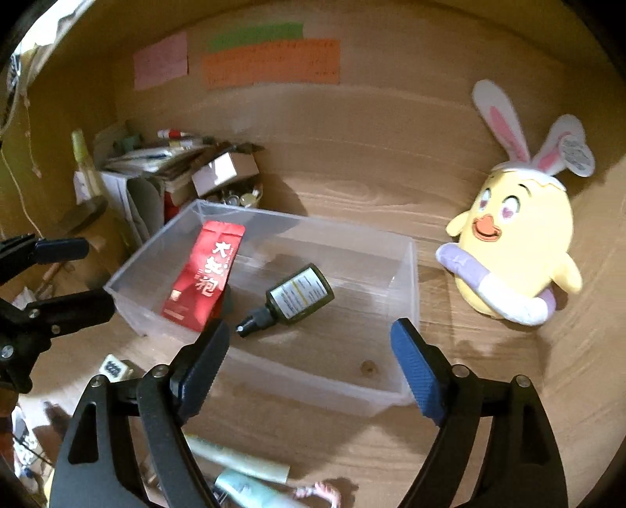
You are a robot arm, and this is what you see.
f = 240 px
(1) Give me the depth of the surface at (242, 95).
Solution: Roughly 27.9 centimetres.
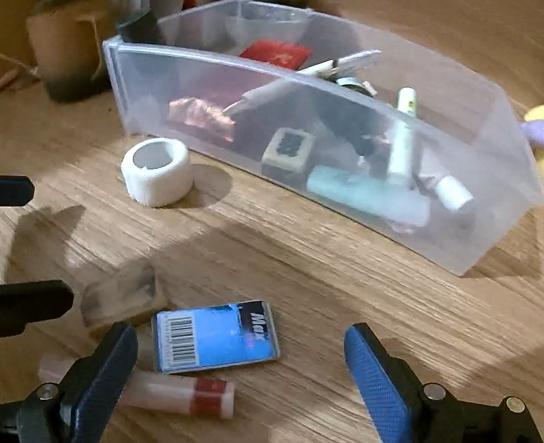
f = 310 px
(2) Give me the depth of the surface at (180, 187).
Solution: Roughly 16.9 centimetres.
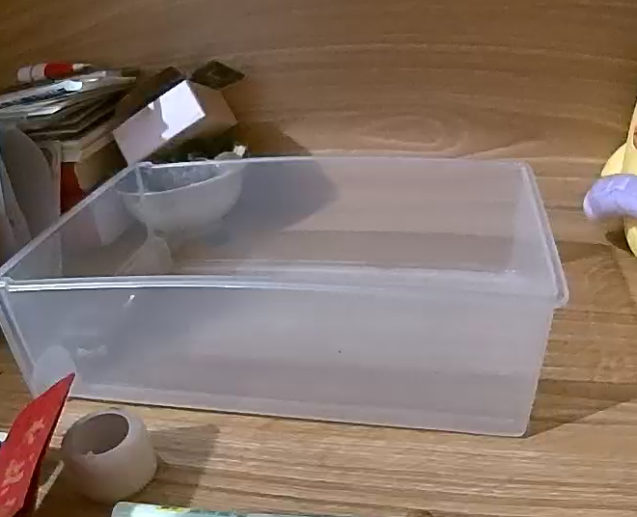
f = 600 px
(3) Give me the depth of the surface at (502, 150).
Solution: Roughly 45.6 centimetres.
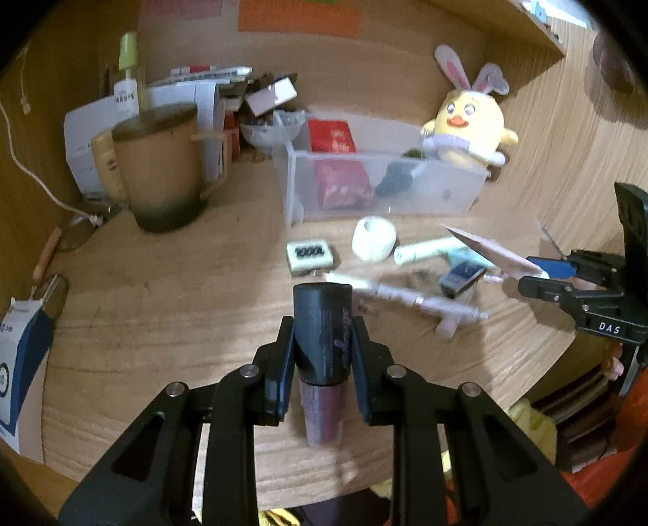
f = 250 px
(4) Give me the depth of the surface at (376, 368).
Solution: Roughly 7.9 centimetres.
